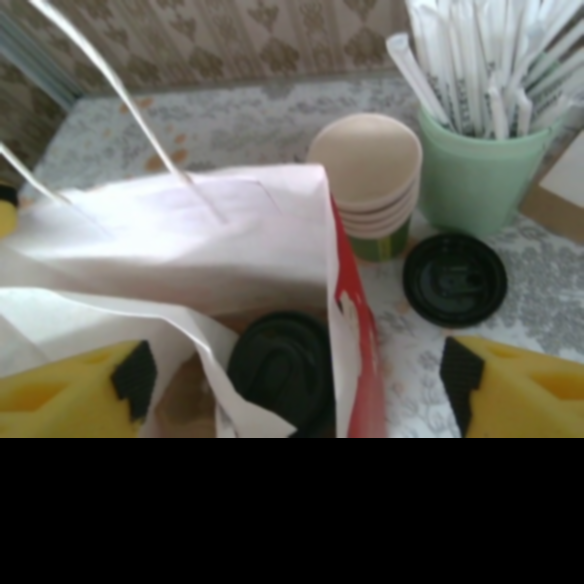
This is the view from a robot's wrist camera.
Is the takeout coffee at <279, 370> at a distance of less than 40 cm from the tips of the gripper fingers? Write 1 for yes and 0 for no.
1
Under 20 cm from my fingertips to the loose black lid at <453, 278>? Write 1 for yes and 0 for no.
0
